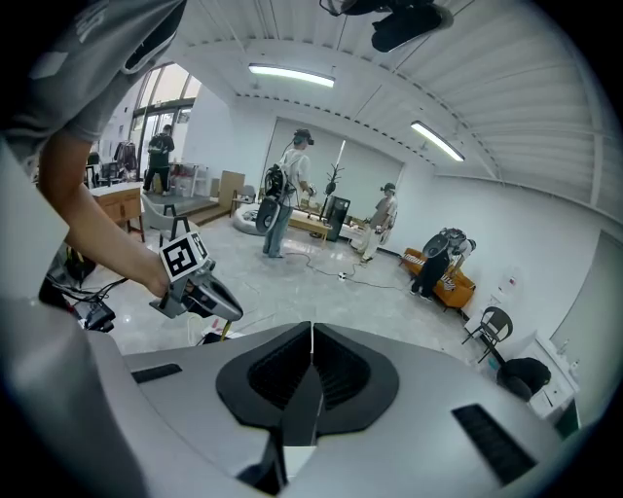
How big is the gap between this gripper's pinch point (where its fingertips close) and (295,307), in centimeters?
135.2

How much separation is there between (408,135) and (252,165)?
3.575m

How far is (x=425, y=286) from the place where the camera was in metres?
2.180

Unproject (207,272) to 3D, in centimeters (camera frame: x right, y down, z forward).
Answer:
(-22.4, 4.8, 27.1)

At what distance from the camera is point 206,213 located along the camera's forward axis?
2503mm

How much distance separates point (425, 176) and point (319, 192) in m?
3.025

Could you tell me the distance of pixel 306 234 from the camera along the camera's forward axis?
332.9 cm

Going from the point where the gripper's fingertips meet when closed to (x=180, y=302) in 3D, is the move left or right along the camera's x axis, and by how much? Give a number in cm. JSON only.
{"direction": "left", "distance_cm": 24.6}

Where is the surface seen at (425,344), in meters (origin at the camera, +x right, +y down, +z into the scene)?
(1.282, 1.084, 1.265)

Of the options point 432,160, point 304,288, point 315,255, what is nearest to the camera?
point 304,288

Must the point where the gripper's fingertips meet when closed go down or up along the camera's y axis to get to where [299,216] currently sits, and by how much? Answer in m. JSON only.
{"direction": "up", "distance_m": 0.770}

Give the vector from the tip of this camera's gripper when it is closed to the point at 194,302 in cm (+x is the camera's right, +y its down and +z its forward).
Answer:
(-22.3, 4.7, 12.2)

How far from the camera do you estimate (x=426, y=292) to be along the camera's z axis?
7.215 ft

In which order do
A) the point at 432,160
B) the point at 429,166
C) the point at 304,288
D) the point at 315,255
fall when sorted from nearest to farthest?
the point at 304,288, the point at 315,255, the point at 432,160, the point at 429,166

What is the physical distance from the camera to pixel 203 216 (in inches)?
92.37

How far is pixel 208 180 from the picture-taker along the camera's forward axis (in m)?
3.006

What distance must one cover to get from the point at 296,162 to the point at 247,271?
4.368 ft

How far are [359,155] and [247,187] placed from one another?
280.6 centimetres

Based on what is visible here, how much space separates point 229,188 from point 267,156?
3.897 feet

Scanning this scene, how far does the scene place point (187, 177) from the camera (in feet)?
7.949

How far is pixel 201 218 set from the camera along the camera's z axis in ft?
7.385

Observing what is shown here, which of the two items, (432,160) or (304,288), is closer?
(304,288)

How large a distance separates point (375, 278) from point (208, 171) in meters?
4.297

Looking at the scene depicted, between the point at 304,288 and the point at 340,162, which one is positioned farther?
the point at 340,162

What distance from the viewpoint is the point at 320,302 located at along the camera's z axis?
153.2cm

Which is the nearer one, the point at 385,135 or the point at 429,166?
the point at 385,135

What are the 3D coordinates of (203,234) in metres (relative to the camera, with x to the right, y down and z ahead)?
(-1.708, -0.240, 1.973)
